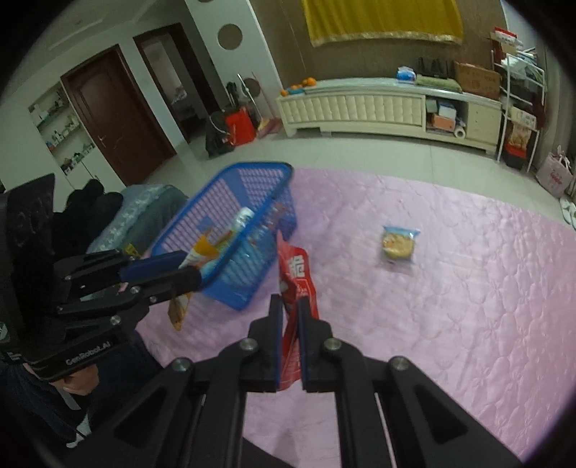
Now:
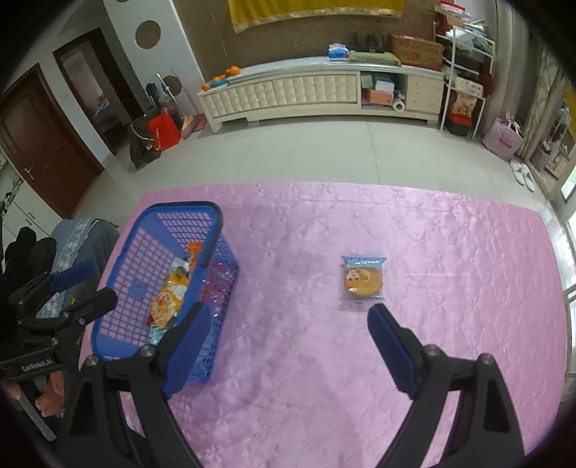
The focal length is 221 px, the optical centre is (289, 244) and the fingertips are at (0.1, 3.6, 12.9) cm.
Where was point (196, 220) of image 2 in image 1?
[270, 177]
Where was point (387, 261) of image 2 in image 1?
[421, 237]
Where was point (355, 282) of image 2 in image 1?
[391, 244]
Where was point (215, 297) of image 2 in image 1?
[274, 232]
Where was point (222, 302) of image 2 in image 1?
[277, 246]
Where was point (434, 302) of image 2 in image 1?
[459, 278]
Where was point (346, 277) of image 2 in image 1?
[383, 240]
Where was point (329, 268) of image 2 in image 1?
[371, 234]
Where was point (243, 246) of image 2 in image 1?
[303, 211]
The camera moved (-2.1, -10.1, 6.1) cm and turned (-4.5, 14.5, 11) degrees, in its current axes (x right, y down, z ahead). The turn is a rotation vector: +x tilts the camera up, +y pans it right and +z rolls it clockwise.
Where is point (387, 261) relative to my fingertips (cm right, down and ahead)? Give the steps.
Match in image 1: (421, 237)
Lens distortion: too large to triangulate
Estimated depth ~ 31.6 cm
Right of the camera ~ 15.2 cm
Down from the camera ~ 2.6 cm
From the fingertips = (right, down, depth) - fingertips = (15.2, 2.6, 31.6) - (0.1, 3.6, 12.9) = (15.1, -1.0, 18.7) cm
If I closed now, would that point be between the fingertips? no
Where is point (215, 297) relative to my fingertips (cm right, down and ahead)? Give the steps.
Match in image 1: (274, 232)
Lens distortion: small
Corrected for the turn = (274, 232) rotated by (4.5, -14.5, -11) degrees = (212, 222)
Parallax in y = 222 - 297 = -75 px
Pixels from centre = 222 - 244 = -22 px
Depth = (focal length * move down - pixels from centre * move ahead) / parallax = (221 * (-10.1) - (-22) * 6.1) / (-75) = (-2232.1 - (-134.2)) / (-75) = -2097.9 / (-75) = 28.0 cm
Right of the camera ~ -10.0 cm
Down from the camera ~ 7.1 cm
From the fingertips = (right, down, depth) - fingertips = (-10.0, 7.1, 28.0) - (0.1, 3.6, 12.9) = (-10.1, 3.5, 15.1) cm
If I closed now, would that point be between the fingertips? no
